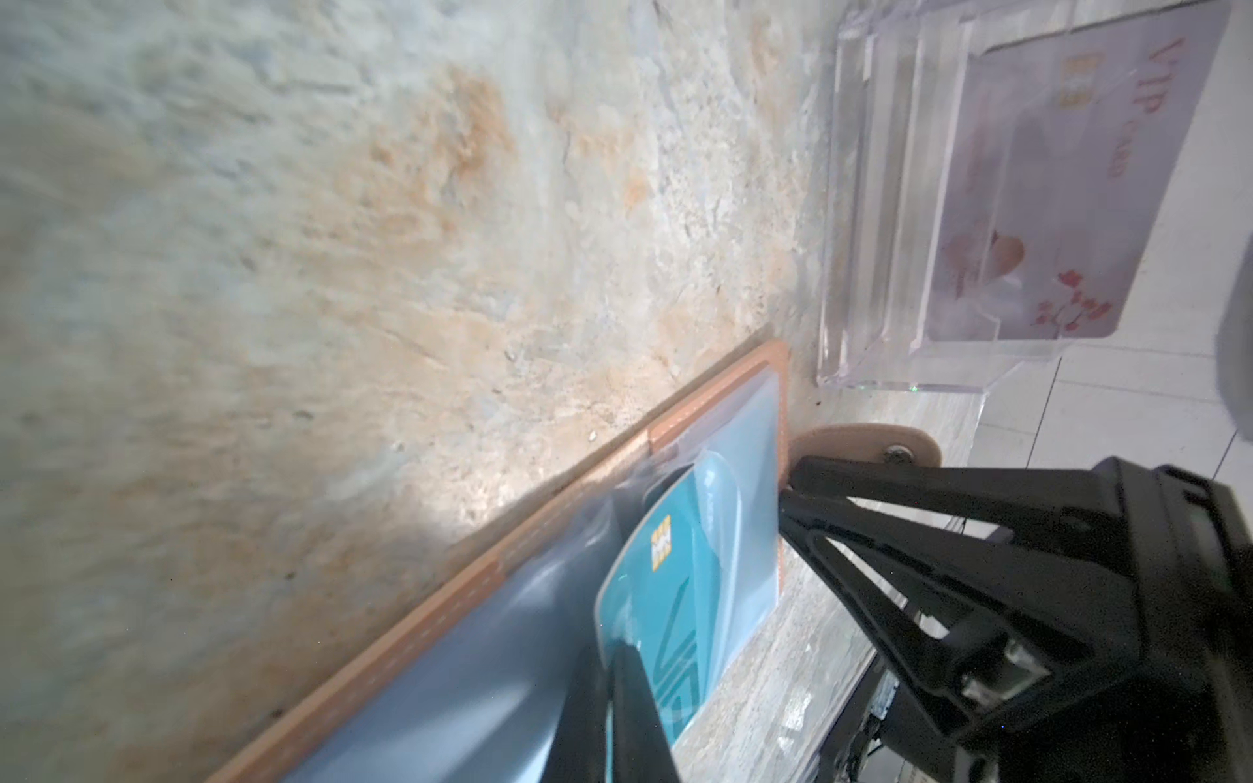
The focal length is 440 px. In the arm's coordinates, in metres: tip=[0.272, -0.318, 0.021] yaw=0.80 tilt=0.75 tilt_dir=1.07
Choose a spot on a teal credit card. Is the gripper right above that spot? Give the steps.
Teal credit card: at (671, 596)
Spot straight below the gripper: (589, 642)
Gap right in the picture ≈ 0.026 m
Gap up in the picture ≈ -0.001 m
Picture right, in the arm's axes = (cos(yaw), sin(yaw)) = (cos(0.80), sin(0.80)) = (0.697, 0.717)
Picture up, in the arm's axes = (-sin(yaw), cos(yaw)) = (-0.717, 0.697)
Move = gap right · picture right + gap up · picture up = 0.026 · (0.697, 0.717) + (-0.001) · (-0.717, 0.697) = (0.019, 0.018) m
Goal = tip + move = (0.272, -0.318) + (0.019, 0.018) = (0.291, -0.300) m
Length of the move = √(0.019² + 0.018²) = 0.026 m
Lined up (within 0.02 m)? 0.026 ≥ 0.02, so no
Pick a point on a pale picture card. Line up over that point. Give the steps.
Pale picture card: at (1085, 170)
Spot straight below the gripper: (589, 642)
Gap right in the picture ≈ 0.156 m
Gap up in the picture ≈ 0.103 m
Picture right, in the arm's axes = (cos(yaw), sin(yaw)) = (cos(0.80), sin(0.80)) = (0.697, 0.717)
Picture up, in the arm's axes = (-sin(yaw), cos(yaw)) = (-0.717, 0.697)
Move = gap right · picture right + gap up · picture up = 0.156 · (0.697, 0.717) + 0.103 · (-0.717, 0.697) = (0.035, 0.184) m
Goal = tip + move = (0.272, -0.318) + (0.035, 0.184) = (0.307, -0.134) m
Length of the move = √(0.035² + 0.184²) = 0.187 m
Lined up already (within 0.02 m)? 0.187 ≥ 0.02, so no
